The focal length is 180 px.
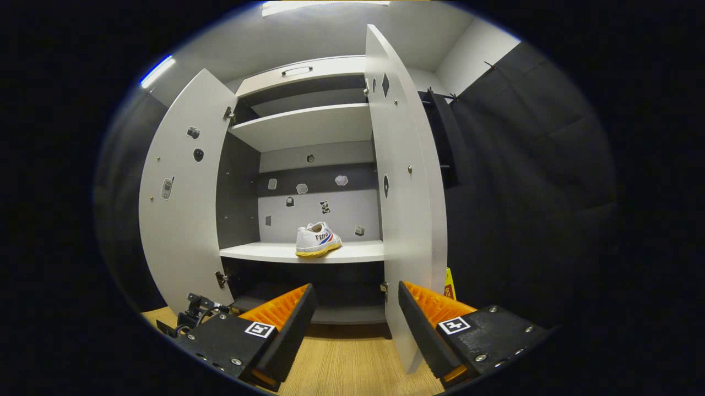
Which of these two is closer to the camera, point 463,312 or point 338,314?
point 463,312

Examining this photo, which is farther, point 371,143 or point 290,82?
point 371,143

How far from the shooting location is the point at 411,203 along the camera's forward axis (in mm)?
169

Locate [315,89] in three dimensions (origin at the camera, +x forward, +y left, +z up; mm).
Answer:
(522, 145, 486)

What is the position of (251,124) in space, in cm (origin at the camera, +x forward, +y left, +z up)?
(45.6, 33.7, 29.3)

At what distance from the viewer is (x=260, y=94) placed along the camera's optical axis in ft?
1.572

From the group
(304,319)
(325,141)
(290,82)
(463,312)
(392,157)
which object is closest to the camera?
(463,312)

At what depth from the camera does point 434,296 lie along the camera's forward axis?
10.3 centimetres

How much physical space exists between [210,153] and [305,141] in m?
0.384

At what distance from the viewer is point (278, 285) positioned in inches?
21.83

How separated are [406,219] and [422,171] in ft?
0.249

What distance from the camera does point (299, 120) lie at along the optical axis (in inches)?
19.33

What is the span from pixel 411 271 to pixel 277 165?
2.283ft

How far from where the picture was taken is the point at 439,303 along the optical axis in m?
0.092

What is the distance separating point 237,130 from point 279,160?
252 millimetres

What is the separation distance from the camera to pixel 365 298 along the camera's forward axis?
46.8 centimetres

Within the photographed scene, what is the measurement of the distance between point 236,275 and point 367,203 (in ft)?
1.832

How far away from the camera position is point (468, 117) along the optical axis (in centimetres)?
82.2

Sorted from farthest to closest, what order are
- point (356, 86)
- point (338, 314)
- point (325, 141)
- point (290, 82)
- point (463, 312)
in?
point (325, 141) → point (356, 86) → point (290, 82) → point (338, 314) → point (463, 312)

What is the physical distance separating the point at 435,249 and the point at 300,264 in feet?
2.028

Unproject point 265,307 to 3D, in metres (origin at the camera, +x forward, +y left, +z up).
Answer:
(0.090, 0.062, -0.084)

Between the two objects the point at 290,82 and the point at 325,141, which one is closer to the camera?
the point at 290,82

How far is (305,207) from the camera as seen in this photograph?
0.662m
